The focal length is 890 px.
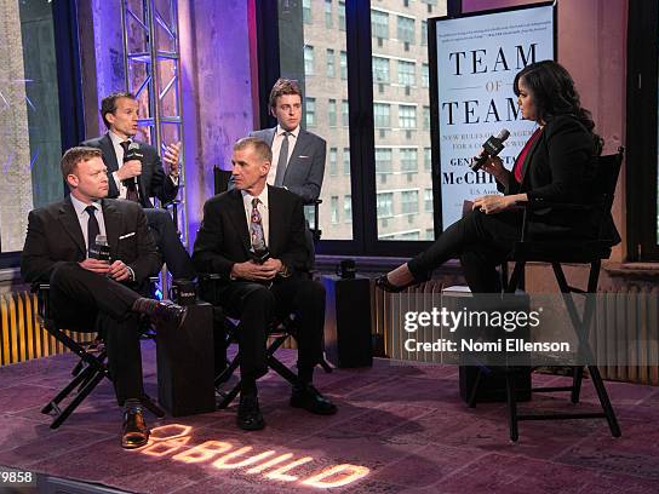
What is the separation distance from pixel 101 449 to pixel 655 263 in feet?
9.67

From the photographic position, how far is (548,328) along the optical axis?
5.11m

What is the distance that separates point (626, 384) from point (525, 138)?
4.78 feet

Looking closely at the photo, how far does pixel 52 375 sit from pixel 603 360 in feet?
10.2

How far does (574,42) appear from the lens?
4.80 meters

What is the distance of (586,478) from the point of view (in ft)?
10.2

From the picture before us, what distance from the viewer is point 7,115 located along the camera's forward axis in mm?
6165

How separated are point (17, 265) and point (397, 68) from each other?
114 inches

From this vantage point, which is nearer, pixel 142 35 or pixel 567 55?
pixel 567 55

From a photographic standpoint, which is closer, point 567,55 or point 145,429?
point 145,429

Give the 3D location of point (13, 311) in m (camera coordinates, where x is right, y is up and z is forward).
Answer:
(-2.01, -0.41, 5.69)

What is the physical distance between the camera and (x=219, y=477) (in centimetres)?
327

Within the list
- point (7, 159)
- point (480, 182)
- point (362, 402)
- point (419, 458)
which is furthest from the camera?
point (7, 159)

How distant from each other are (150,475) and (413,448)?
102 cm

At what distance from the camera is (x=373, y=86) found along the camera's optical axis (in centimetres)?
596

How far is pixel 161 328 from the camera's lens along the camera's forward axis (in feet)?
13.6

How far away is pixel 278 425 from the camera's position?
3.94 meters

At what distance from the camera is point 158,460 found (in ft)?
11.5

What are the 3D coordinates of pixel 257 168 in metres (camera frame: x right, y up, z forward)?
(-0.34, 0.37, 4.19)

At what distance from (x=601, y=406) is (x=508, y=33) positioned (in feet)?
7.20

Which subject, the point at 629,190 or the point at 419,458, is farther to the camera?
the point at 629,190

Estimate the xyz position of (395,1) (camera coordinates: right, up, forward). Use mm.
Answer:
(429, 1594, 5808)

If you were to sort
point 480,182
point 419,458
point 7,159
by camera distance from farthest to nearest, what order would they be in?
point 7,159 > point 480,182 > point 419,458
